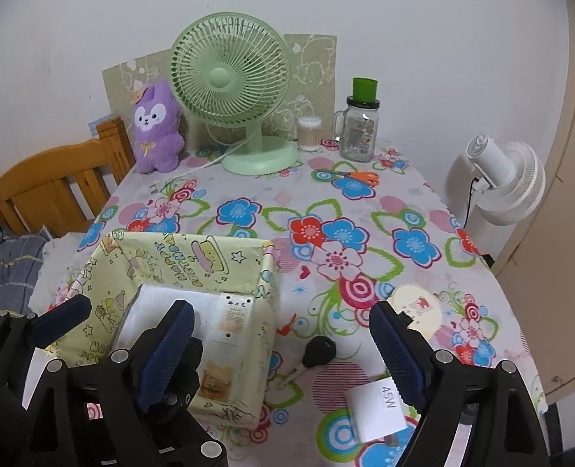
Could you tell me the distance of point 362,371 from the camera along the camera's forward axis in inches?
8.82

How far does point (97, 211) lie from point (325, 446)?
877 millimetres

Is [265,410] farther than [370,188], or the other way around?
[370,188]

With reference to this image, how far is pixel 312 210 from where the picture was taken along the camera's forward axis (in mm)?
416

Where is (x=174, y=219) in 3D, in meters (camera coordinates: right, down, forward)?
(-0.195, -0.025, 0.407)

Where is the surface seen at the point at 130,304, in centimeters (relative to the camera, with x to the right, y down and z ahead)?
(-20.2, 9.1, 27.2)

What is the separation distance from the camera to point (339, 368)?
8.97 inches

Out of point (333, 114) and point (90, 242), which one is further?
point (333, 114)

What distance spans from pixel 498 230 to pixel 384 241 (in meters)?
1.121

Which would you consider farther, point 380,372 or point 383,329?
point 380,372

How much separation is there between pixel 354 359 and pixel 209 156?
54.0 cm

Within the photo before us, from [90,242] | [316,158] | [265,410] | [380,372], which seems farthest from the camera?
[316,158]

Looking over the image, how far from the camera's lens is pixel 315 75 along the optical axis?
527mm

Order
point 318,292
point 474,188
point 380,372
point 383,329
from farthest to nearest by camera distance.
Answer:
point 474,188 → point 318,292 → point 380,372 → point 383,329

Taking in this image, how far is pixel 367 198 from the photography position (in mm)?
436

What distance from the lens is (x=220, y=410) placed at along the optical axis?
0.395ft

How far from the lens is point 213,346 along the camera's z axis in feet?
0.718

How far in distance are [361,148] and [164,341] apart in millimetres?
526

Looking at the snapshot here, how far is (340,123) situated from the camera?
616mm

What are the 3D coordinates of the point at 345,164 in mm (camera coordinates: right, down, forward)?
(127, -151, 531)

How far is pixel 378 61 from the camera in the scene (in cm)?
49.9

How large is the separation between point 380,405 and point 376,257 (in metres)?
0.203

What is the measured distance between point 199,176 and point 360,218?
0.343 m
